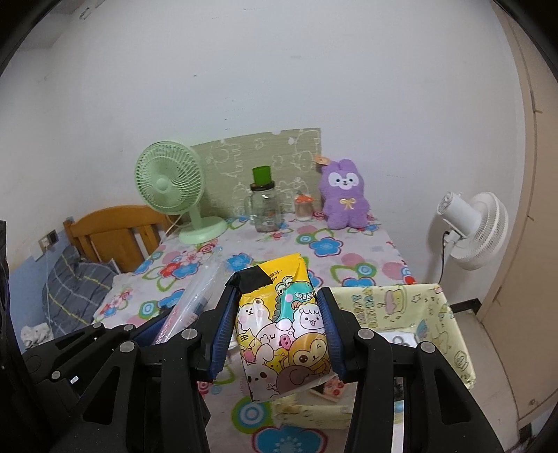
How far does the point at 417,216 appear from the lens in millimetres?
697

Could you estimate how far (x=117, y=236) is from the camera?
2.782 ft

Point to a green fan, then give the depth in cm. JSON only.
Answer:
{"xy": [171, 194], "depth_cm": 51.3}

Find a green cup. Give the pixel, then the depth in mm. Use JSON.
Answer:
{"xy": [262, 175], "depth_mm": 569}

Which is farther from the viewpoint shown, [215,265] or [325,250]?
[325,250]

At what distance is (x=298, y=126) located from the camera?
0.61 meters

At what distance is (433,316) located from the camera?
0.21 meters

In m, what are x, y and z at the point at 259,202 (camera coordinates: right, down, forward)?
(-0.049, -0.101, 0.595)

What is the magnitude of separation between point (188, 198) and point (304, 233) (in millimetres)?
335

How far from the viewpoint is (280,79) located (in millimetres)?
534

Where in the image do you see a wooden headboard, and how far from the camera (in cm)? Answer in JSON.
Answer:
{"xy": [115, 233], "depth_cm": 84.3}

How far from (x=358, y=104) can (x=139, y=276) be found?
2.719 feet

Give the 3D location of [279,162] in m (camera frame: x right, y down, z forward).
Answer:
(0.007, -0.248, 0.673)

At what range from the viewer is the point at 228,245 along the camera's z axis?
594 millimetres

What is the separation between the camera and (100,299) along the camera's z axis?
2.299 feet

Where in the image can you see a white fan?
[470,229]

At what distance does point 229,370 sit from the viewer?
0.865 ft

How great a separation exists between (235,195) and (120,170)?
21.63 inches

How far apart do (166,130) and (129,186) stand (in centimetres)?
31.0

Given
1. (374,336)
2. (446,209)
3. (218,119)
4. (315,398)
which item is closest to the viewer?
(374,336)

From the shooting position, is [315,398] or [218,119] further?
[218,119]

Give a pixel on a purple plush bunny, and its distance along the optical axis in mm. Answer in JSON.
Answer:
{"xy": [344, 194], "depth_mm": 574}

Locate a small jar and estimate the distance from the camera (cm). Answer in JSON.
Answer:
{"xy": [302, 207], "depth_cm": 64.8}
